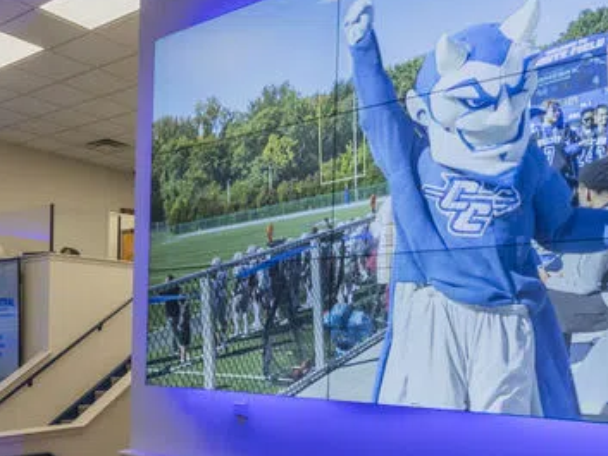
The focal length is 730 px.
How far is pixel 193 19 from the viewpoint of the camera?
14.5 ft

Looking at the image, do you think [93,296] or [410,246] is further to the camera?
[93,296]

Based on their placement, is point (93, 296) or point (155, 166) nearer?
point (155, 166)

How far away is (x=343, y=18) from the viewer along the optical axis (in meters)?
3.73

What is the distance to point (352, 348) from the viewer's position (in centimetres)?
357

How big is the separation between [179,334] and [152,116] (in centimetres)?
140

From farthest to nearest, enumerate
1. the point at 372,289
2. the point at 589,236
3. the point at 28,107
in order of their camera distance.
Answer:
1. the point at 28,107
2. the point at 372,289
3. the point at 589,236

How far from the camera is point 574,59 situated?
3023mm

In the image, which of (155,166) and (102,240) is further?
(102,240)

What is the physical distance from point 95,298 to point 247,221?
5.17 m

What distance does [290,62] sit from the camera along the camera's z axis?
392 centimetres

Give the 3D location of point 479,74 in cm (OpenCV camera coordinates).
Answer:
(73, -65, 327)

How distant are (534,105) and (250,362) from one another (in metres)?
1.91

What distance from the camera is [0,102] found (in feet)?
25.5

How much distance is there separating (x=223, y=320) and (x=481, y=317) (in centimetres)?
149

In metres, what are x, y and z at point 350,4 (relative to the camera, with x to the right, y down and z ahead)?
(0.22, -1.12, 3.71)

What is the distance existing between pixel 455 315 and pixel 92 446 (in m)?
4.37

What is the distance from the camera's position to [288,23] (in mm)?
3930

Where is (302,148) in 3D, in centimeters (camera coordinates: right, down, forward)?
(-2, -41, 385)

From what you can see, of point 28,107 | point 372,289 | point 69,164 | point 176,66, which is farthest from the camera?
point 69,164

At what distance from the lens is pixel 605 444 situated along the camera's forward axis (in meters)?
2.93

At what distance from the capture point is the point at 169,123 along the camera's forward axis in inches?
176

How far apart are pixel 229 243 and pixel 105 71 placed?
3.58 m
